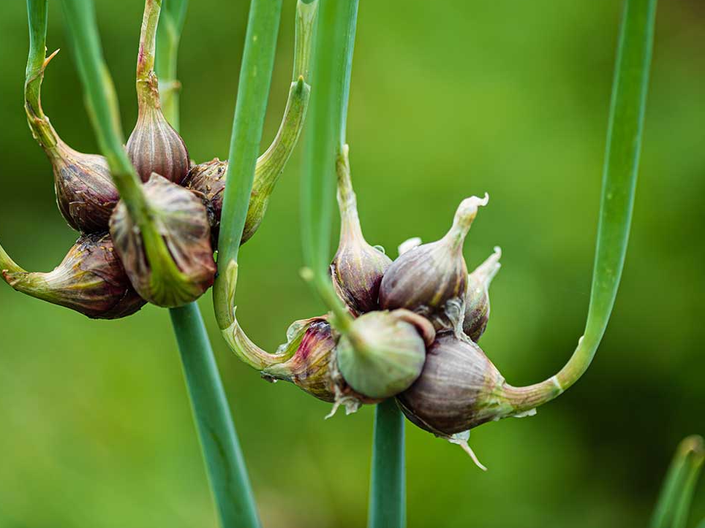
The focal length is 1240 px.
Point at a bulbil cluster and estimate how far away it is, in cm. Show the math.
Location: (403, 327)
Opposite edges: (337, 159), (466, 448)
Apparent size = sqrt((466 - 337)^2 + (448 - 159)^2) = 316 px
Actual size ≈ 6.8 cm
Depth = focal length * actual size / apparent size = 1240 * 6.8 / 316 = 26.7 cm
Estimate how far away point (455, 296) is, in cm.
27.3
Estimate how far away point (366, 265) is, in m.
0.280
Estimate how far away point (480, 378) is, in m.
0.262
